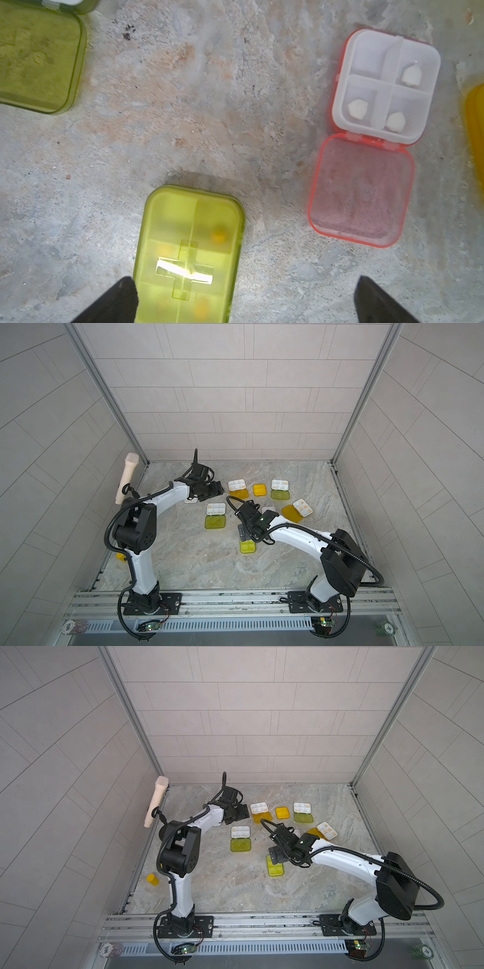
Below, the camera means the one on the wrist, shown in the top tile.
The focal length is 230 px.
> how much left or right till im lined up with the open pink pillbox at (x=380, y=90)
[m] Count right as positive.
+0.100
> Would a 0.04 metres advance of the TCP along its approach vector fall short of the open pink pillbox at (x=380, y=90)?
yep
